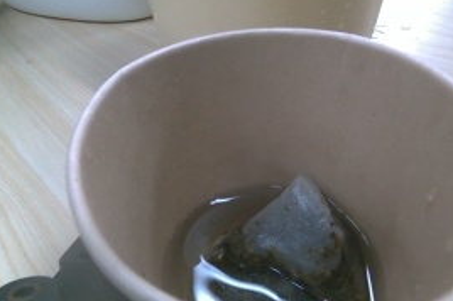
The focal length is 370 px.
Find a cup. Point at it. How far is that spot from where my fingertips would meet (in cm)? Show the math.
Where the fingertips would meet: at (261, 213), depth ≈ 11.2 cm
Cup: at (195, 12), depth ≈ 18.1 cm
Forward = object depth − fingertip depth = 18.1 − 11.2 = 6.9 cm
Right of the fingertips ≈ -2.7 cm
Down from the fingertips ≈ -9.5 cm
Total distance = √(forward² + right² + down²) = √(6.9² + (-2.7)² + (-9.5)²) = 12.0 cm
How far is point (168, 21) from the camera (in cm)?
20.0
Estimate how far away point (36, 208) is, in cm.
16.1
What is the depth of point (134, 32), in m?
0.28
